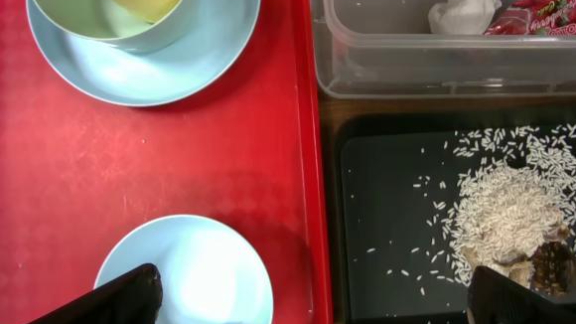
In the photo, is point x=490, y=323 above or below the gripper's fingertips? In the photo, point x=490, y=323 is below the gripper's fingertips.
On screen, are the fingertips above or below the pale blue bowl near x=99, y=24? The fingertips appear below the pale blue bowl near x=99, y=24 in the image.
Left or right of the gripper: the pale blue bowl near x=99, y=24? From what I can see, left.
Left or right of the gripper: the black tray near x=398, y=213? From what I can see, right.
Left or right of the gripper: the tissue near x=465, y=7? From what I can see, right.
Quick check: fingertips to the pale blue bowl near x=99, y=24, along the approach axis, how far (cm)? 20 centimeters forward.
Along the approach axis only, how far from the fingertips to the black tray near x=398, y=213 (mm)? Around 149 millimeters forward.
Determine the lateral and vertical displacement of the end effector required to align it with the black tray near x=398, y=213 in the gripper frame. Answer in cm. Aligning the claw with the black tray near x=398, y=213 in gripper coordinates takes 7 centimeters right and 8 centimeters down.
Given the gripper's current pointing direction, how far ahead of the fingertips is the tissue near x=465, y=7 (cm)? 19 centimeters along the approach axis.
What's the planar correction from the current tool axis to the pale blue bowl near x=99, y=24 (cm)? It's 17 centimeters left and 7 centimeters up in the gripper's frame.
